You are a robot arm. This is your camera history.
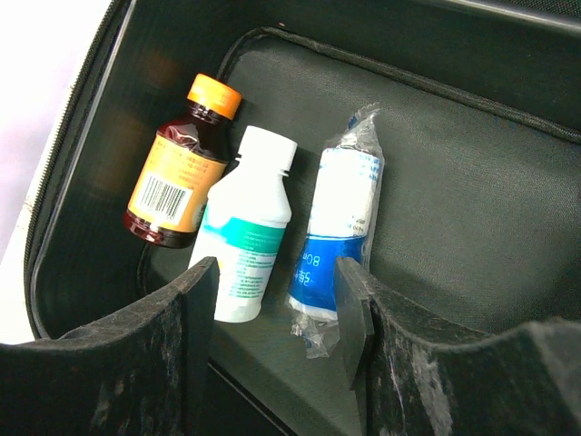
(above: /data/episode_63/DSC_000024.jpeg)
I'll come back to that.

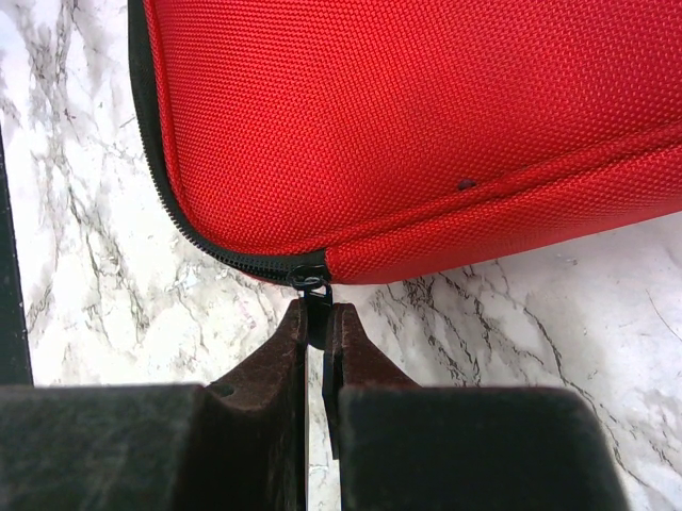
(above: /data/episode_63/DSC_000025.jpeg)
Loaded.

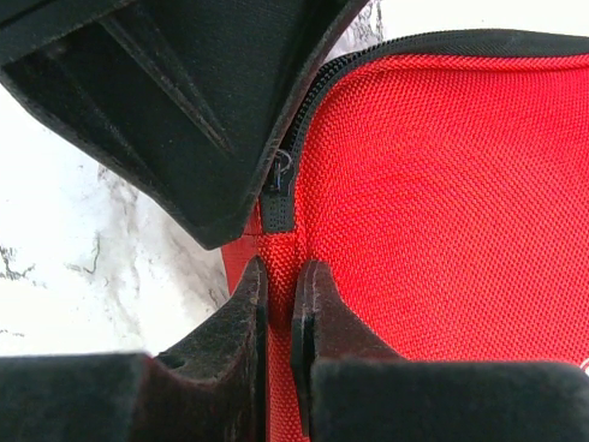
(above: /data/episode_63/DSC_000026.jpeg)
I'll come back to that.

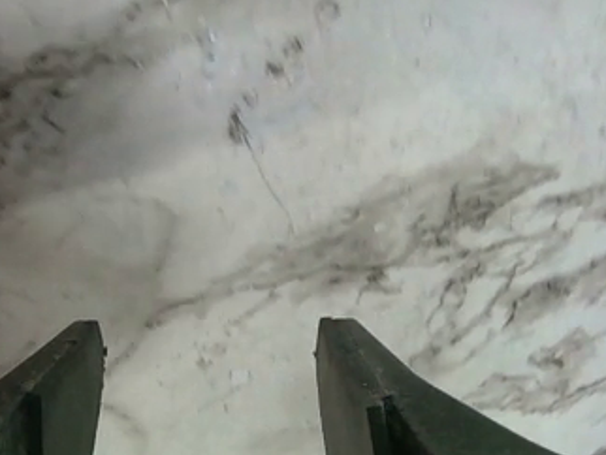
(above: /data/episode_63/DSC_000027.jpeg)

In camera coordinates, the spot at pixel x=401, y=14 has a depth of 7 inches.
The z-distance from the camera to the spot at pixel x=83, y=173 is 7 inches.
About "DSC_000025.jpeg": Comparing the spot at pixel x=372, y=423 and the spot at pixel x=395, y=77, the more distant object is the spot at pixel x=395, y=77.
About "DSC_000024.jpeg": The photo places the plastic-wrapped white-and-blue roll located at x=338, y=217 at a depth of 7 inches.
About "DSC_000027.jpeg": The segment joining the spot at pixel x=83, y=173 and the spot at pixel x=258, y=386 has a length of 4 inches.
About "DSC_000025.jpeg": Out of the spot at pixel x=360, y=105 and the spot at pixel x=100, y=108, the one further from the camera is the spot at pixel x=100, y=108.
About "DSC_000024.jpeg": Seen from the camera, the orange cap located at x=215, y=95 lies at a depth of 8 inches.
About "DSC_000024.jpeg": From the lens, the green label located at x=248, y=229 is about 7 inches away.
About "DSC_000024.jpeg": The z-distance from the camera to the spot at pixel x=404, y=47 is 6 inches.
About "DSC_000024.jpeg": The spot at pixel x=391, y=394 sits 3 inches from the camera.
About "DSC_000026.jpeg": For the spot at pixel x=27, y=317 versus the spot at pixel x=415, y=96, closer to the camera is the spot at pixel x=415, y=96.
